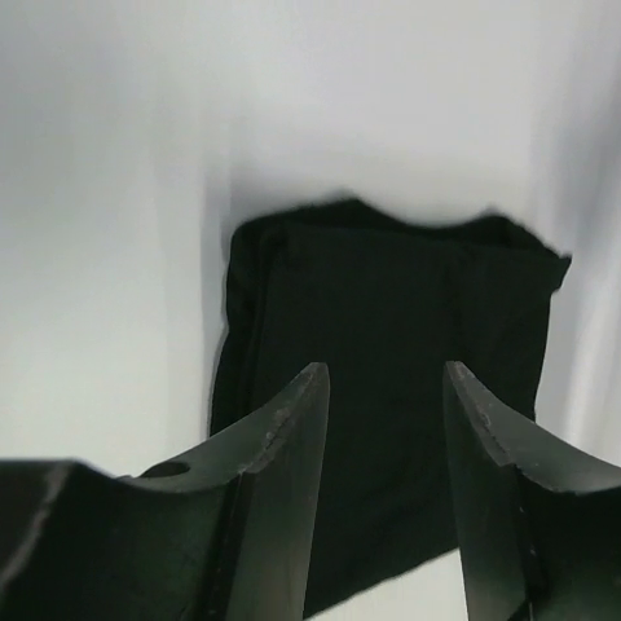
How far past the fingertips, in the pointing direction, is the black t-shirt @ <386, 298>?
11 cm
